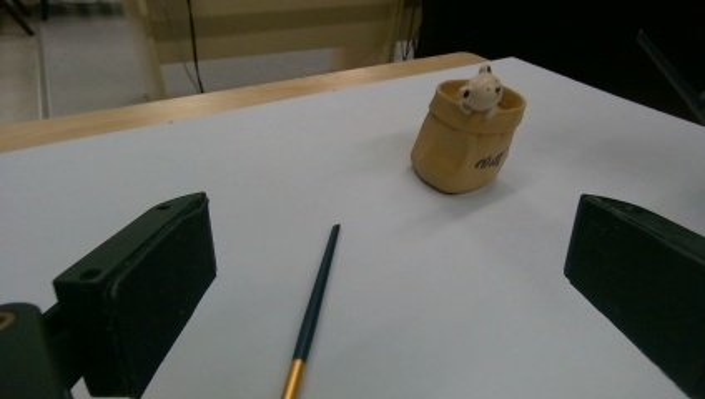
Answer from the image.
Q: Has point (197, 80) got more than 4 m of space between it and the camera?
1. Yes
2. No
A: 2. No
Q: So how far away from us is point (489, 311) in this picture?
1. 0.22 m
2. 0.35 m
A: 1. 0.22 m
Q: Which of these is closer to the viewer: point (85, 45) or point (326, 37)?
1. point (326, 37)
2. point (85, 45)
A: 1. point (326, 37)
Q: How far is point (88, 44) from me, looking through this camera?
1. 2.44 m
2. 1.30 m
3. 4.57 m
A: 1. 2.44 m
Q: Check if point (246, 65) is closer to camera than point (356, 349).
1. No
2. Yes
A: 1. No
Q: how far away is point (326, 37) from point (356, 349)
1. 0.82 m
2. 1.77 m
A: 2. 1.77 m
